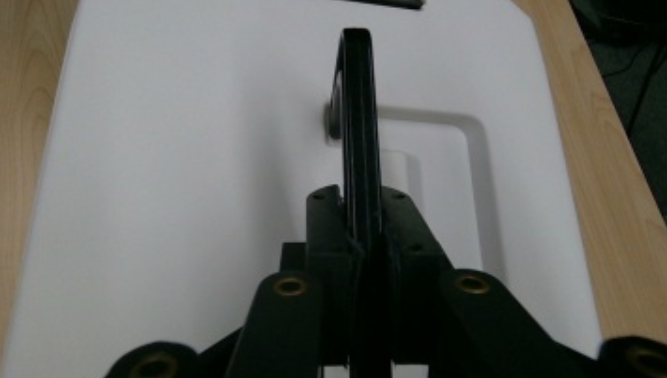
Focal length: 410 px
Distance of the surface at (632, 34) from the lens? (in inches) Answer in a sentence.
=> The surface at (632, 34) is at a depth of 55.5 inches.
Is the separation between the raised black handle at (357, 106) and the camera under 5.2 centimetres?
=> no
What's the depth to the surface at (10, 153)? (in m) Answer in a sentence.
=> In camera coordinates, the surface at (10, 153) has a depth of 0.256 metres.
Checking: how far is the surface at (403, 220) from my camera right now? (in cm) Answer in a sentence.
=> Relative to the camera, the surface at (403, 220) sits at a depth of 8.8 centimetres.
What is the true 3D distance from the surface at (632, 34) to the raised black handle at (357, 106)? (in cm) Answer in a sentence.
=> The vector from the surface at (632, 34) to the raised black handle at (357, 106) has a length of 172.7 centimetres.
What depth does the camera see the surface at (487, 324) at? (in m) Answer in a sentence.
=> The camera sees the surface at (487, 324) at a depth of 0.061 metres.
